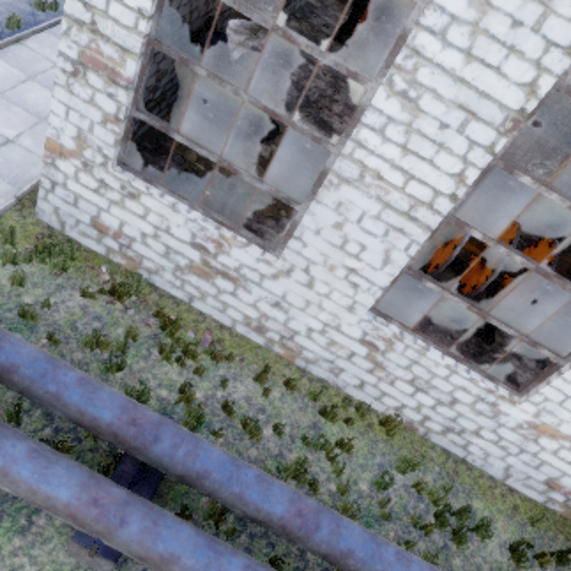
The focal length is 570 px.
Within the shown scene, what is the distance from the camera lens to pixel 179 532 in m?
6.06

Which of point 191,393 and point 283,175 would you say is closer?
point 191,393

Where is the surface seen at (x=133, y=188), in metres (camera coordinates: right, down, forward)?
(-2.35, -1.49, 8.76)

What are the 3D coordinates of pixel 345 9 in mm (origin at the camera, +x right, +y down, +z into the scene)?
(2357, -10786, 22471)

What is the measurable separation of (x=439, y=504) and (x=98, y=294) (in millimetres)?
6561

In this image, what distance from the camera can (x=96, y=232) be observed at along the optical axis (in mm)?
9572

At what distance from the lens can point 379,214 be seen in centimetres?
774

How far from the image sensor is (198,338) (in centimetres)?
953

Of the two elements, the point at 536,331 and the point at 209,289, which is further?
the point at 536,331

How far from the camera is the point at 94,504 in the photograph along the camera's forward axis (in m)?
5.91

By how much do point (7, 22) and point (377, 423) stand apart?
470 inches

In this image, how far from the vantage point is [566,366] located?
331 inches

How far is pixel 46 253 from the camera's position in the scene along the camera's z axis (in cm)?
906

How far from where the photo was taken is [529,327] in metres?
13.2

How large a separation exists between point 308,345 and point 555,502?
5.36 meters

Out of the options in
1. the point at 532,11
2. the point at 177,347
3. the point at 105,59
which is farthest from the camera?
the point at 177,347

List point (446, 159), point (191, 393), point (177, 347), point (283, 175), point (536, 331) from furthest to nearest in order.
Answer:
point (536, 331), point (283, 175), point (177, 347), point (191, 393), point (446, 159)

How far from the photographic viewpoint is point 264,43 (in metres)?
17.4

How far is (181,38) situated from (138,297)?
5.18 m

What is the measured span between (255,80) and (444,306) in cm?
818

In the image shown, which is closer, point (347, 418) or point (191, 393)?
point (191, 393)

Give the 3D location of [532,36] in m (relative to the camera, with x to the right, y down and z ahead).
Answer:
(2.57, -2.58, 5.95)

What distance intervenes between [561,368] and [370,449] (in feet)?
10.7
